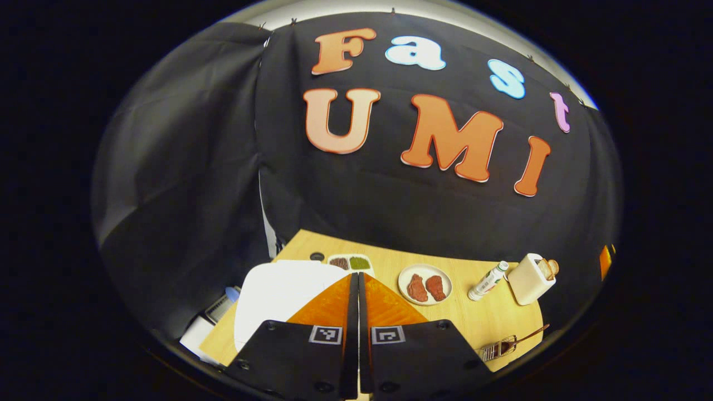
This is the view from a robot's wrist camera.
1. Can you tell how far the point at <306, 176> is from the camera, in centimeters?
81.3 cm
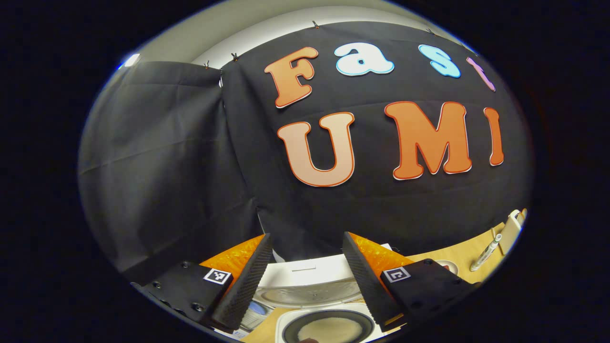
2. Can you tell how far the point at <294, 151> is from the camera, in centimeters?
64.9 cm
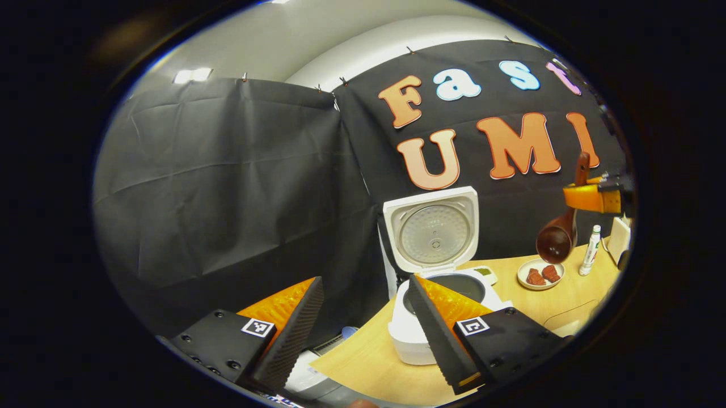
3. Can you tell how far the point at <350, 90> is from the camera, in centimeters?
101.9 cm
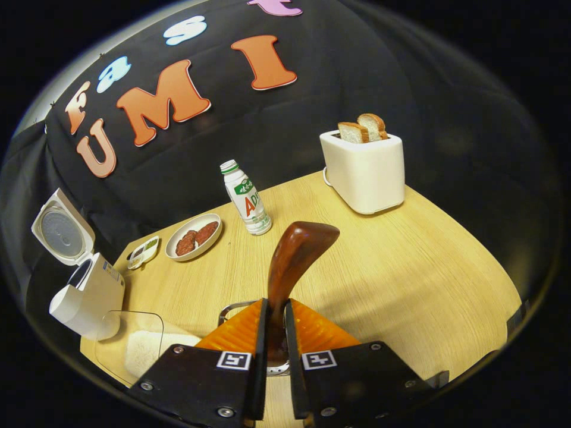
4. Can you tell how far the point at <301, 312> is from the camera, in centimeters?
11.5 cm
